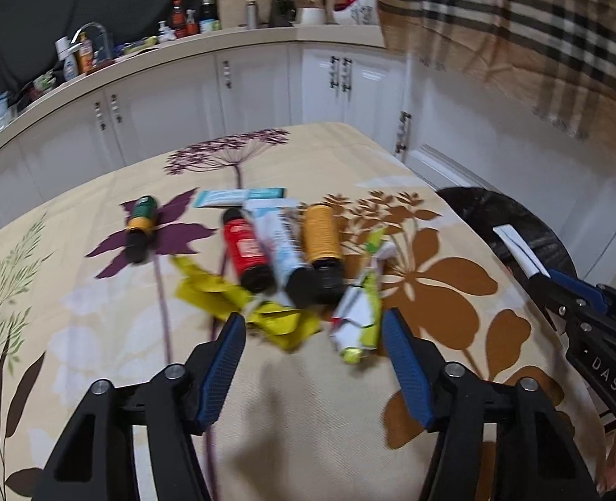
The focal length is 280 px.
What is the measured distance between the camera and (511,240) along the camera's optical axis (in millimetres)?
157

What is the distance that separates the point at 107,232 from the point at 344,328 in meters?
0.243

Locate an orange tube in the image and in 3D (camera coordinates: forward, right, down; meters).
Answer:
(321, 244), at (0.170, 0.009, -0.004)

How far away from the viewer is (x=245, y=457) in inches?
3.99

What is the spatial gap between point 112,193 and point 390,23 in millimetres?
603

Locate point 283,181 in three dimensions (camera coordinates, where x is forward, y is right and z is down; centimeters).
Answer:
(26.1, -2.4, -6.7)

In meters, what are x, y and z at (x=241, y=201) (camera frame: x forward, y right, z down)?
(0.229, -0.058, -0.042)

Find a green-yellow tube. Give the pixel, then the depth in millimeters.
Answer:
(141, 226), 192 millimeters

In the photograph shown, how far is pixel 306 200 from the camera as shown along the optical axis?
238 millimetres

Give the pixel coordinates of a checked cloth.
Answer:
(533, 38)

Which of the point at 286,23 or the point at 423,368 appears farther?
the point at 286,23

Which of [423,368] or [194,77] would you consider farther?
[194,77]

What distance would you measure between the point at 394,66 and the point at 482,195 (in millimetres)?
425

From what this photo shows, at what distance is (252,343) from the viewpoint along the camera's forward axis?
0.481 feet

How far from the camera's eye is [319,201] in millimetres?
237

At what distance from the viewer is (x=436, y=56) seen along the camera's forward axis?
39.3 centimetres

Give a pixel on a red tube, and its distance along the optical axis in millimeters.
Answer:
[245, 252], 166 millimeters

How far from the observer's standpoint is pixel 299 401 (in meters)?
0.123

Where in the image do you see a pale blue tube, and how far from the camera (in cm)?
(281, 252), 14.8 cm

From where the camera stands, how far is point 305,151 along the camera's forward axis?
30.6 cm

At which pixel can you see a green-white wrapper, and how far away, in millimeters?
[361,311], 136 millimeters

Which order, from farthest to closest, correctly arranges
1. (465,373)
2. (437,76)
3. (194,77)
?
1. (194,77)
2. (437,76)
3. (465,373)
